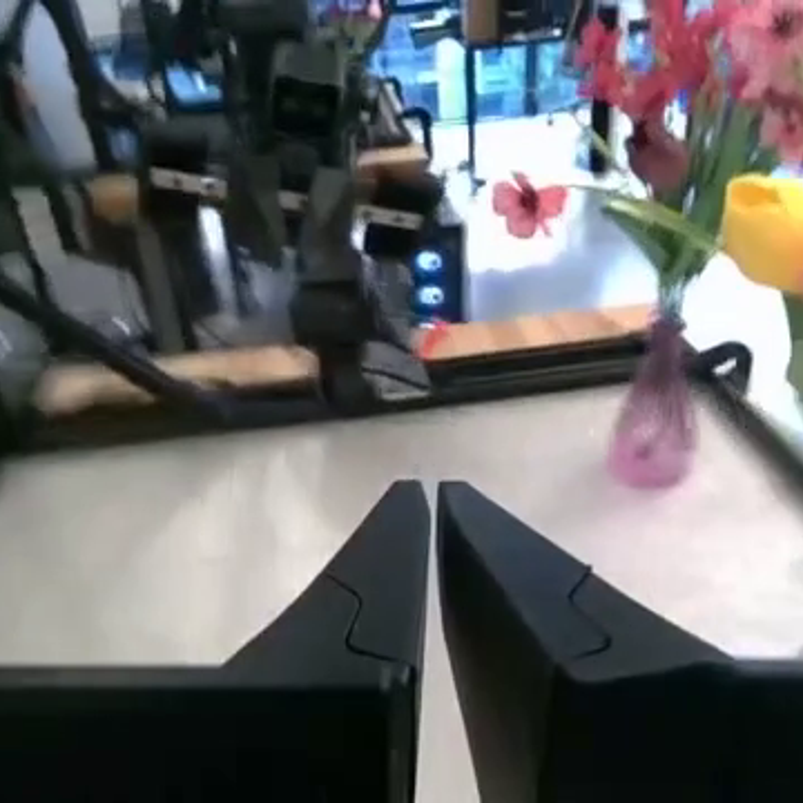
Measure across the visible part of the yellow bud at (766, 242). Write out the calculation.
True size: about 3.5 cm
Edge pixels: (755, 282), (786, 179)
Size in the image = sqrt((786 - 755)^2 + (282 - 179)^2) = 108 px
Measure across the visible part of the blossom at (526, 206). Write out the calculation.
True size: about 2.9 cm
Edge pixels: (494, 196), (553, 216)
Size in the image = sqrt((553 - 494)^2 + (216 - 196)^2) = 62 px
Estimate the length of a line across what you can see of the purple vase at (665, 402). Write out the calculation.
True size: about 5.6 cm
Edge pixels: (630, 394), (693, 410)
Size in the image = sqrt((693 - 630)^2 + (410 - 394)^2) = 65 px
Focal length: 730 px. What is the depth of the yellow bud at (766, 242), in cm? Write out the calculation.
Depth = focal length * true size / size in the image = 730 * 3.5 / 108 = 23.7 cm
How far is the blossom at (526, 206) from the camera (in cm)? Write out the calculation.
Depth = focal length * true size / size in the image = 730 * 2.9 / 62 = 34.1 cm
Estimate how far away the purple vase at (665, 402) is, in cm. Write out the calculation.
Depth = focal length * true size / size in the image = 730 * 5.6 / 65 = 62.9 cm
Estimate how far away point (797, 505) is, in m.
0.597
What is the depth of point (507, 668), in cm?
7.3
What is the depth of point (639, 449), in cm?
63.8
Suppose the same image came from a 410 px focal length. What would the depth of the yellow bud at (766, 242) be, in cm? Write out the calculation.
Depth = focal length * true size / size in the image = 410 * 3.5 / 108 = 13.3 cm
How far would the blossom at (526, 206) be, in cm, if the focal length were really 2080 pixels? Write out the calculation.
Depth = focal length * true size / size in the image = 2080 * 2.9 / 62 = 97.3 cm
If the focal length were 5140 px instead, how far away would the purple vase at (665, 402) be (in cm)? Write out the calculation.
Depth = focal length * true size / size in the image = 5140 * 5.6 / 65 = 442.8 cm
